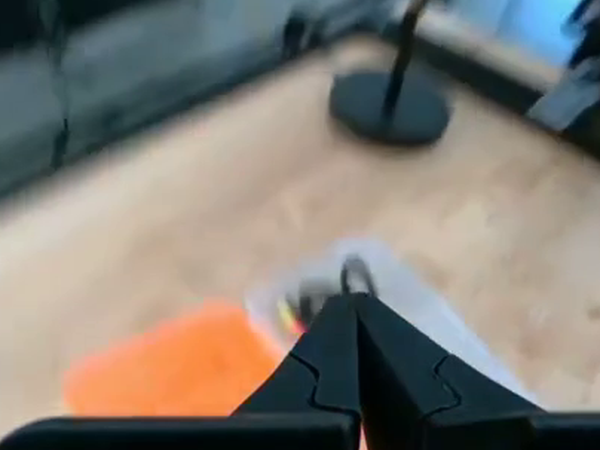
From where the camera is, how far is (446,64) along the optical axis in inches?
26.83

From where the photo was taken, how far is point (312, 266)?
44.8 centimetres

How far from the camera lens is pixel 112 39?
2332mm

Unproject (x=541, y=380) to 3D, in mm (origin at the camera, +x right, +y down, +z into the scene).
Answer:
(199, 128, 392)

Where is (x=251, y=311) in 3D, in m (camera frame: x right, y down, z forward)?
(-0.041, 0.073, 0.412)

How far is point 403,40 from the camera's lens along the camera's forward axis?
53.1cm

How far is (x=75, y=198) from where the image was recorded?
481 millimetres

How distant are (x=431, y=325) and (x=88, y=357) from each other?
0.28 metres

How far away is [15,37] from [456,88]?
6.967 feet

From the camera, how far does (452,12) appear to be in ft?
2.59

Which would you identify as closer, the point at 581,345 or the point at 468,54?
the point at 581,345

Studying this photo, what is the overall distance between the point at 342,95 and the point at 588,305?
352 millimetres

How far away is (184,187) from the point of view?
501 millimetres

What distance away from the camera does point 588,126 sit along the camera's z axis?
58.7 centimetres

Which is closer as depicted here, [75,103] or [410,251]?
[410,251]

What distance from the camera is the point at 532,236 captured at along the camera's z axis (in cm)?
49.9

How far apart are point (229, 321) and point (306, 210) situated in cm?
15.1

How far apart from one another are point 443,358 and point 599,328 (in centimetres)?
44.3

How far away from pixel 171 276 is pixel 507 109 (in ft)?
1.58

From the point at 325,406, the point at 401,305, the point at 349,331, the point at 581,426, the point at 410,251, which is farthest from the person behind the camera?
the point at 410,251

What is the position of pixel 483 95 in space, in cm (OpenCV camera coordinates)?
(24.9, -17.5, 64.8)

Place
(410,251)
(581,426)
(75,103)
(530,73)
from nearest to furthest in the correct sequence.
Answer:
(581,426), (410,251), (530,73), (75,103)

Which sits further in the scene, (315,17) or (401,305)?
(315,17)
